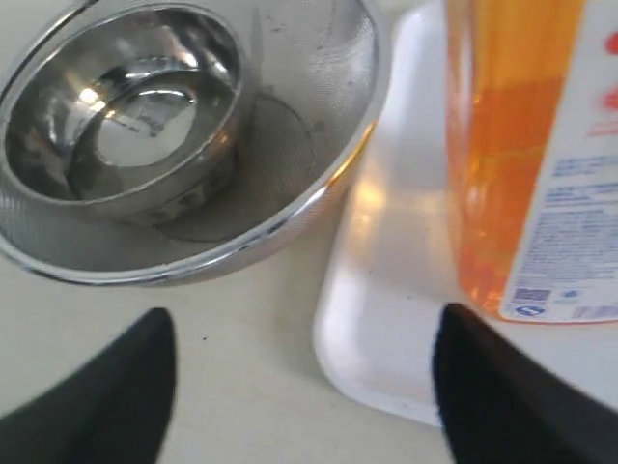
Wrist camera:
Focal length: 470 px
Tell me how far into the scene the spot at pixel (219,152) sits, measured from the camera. 23.0 centimeters
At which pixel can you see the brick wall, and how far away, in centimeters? no brick wall in view
